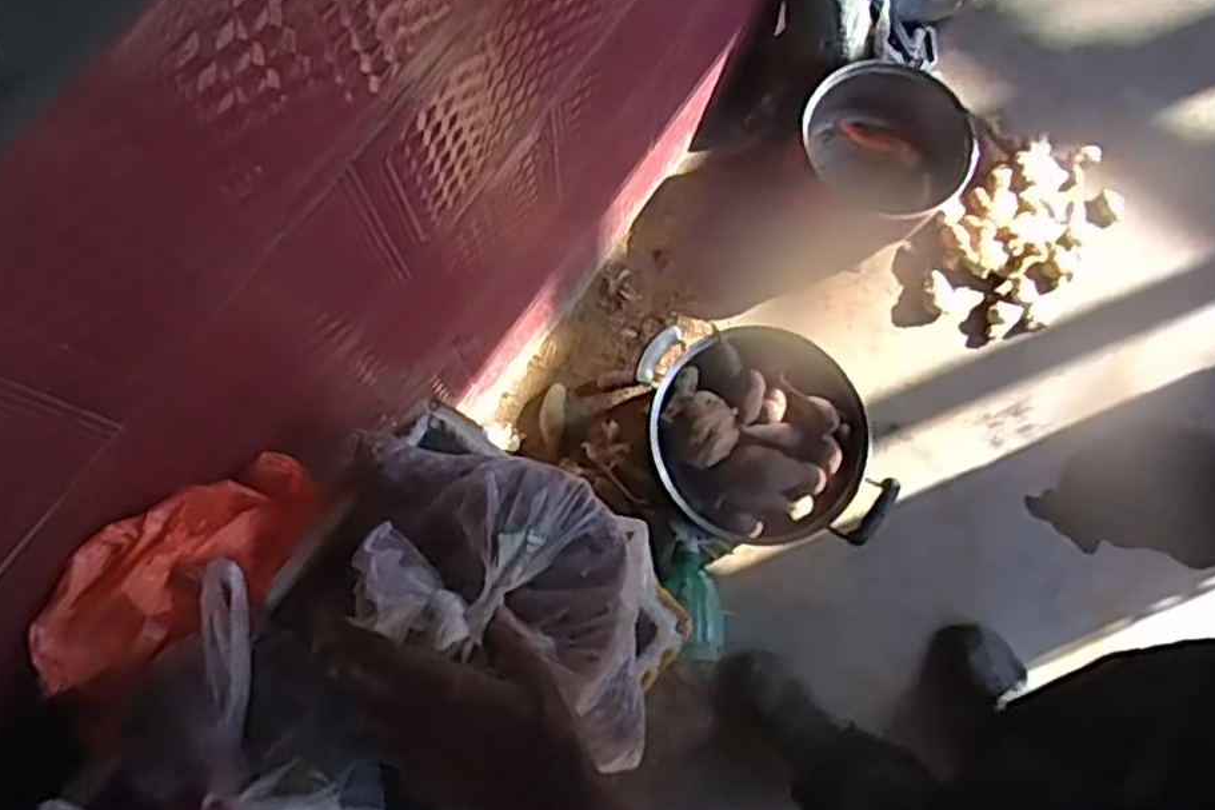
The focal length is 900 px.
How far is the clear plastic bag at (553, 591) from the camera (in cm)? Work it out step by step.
Edges: (356, 454), (675, 651)
Real span ≈ 25.0 cm
Span in pixels = √((675 - 356)² + (651 - 454)²) = 375 px
Depth = focal length × real span / span in pixels = 900 × 25.0 / 375 = 60.0 cm
